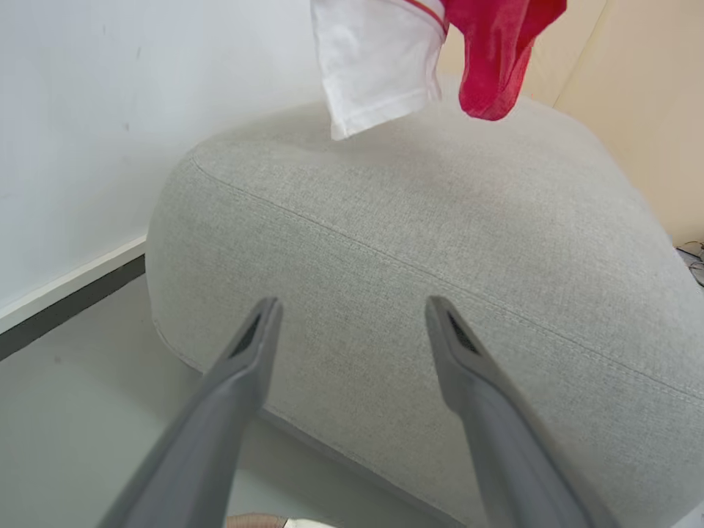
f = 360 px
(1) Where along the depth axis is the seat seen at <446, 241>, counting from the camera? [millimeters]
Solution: around 283 mm
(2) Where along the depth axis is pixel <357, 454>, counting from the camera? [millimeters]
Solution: around 348 mm
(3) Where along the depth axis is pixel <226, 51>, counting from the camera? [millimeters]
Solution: around 613 mm
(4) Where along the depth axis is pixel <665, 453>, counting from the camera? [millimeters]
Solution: around 241 mm
